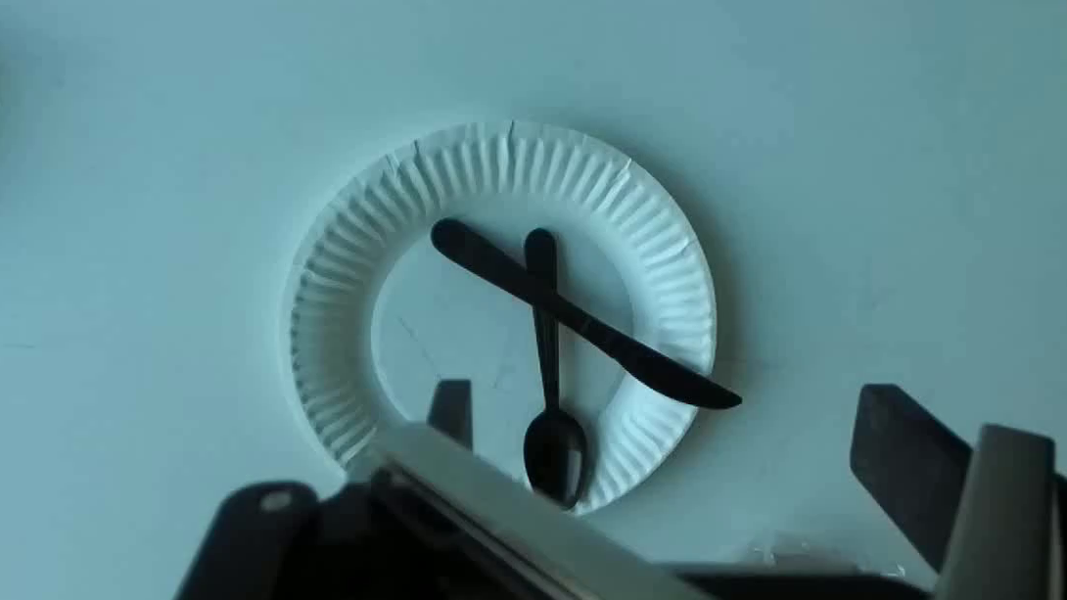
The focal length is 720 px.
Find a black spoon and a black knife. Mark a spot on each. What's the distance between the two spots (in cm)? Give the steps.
Black spoon: at (555, 442), depth ≈ 39.5 cm
Black knife: at (469, 250), depth ≈ 35.8 cm
Difference across the image ≈ 11.2 cm
Depth difference = 39.5 - 35.8 = 3.7 cm
Straight-line distance = √(difference across the image² + depth difference²) = √(11.2² + 3.7²) = 11.8 cm
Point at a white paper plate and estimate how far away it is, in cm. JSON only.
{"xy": [398, 323], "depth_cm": 37.3}
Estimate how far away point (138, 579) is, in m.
0.410
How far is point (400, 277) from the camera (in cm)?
36.6
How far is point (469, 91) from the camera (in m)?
0.343
